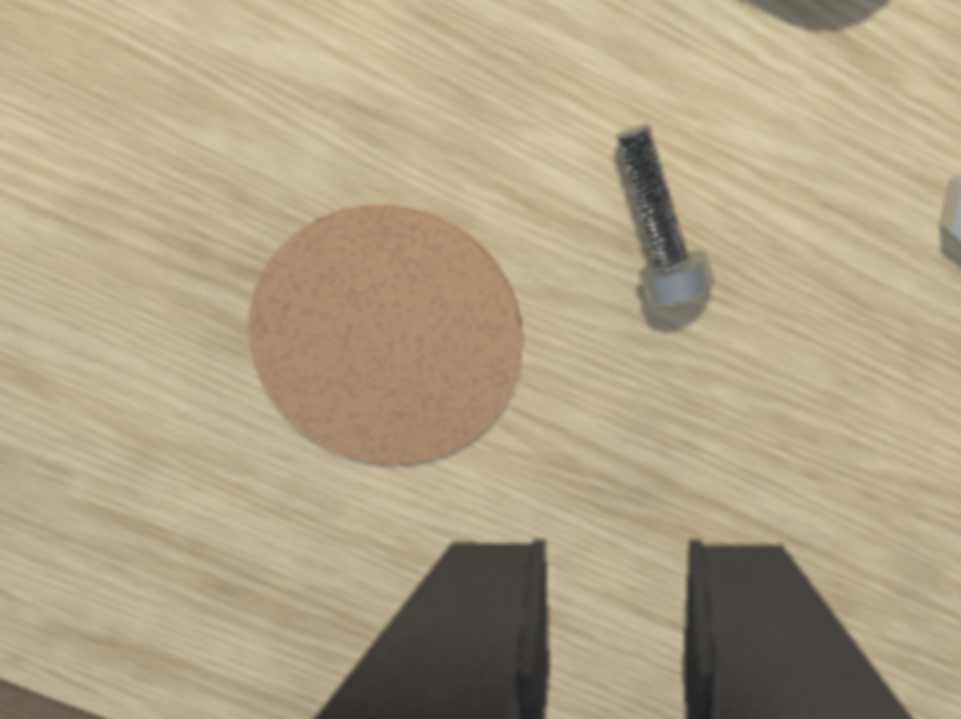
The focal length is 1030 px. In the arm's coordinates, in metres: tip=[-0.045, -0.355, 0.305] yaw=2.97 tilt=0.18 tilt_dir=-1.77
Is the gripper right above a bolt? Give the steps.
Bolt: at (663, 227)
Spot straight below the gripper: (618, 160)
Gap right in the image ≈ 0.014 m
Gap up in the image ≈ -0.018 m
Image right, in the arm's axes = (cos(yaw), sin(yaw)) = (cos(2.97), sin(2.97)) = (-0.985, 0.171)
Image up, in the arm's axes = (-sin(yaw), cos(yaw)) = (-0.171, -0.985)
Move = gap right × image right + gap up × image up = 0.014 × (-0.985, 0.171) + (-0.018) × (-0.171, -0.985) = (-0.011, 0.020) m
Goal = tip + move = (-0.045, -0.355) + (-0.011, 0.020) = (-0.056, -0.335) m
Distance to move = √((-0.011)² + 0.020²) = 0.023 m
Lined up (within 0.02 m)? 0.023 ≥ 0.02, so no
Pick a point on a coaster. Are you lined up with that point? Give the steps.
Coaster: at (385, 333)
Spot straight below the gripper: (618, 160)
Gap right in the image ≈ -0.076 m
Gap up in the image ≈ -0.058 m
Image right, in the arm's axes = (cos(yaw), sin(yaw)) = (cos(2.97), sin(2.97)) = (-0.985, 0.171)
Image up, in the arm's axes = (-sin(yaw), cos(yaw)) = (-0.171, -0.985)
Move = gap right × image right + gap up × image up = -0.076 × (-0.985, 0.171) + (-0.058) × (-0.171, -0.985) = (0.085, 0.044) m
Goal = tip + move = (-0.045, -0.355) + (0.085, 0.044) = (0.040, -0.311) m
Distance to move = √(0.085² + 0.044²) = 0.096 m
Lined up (within 0.02 m)? 0.096 ≥ 0.02, so no
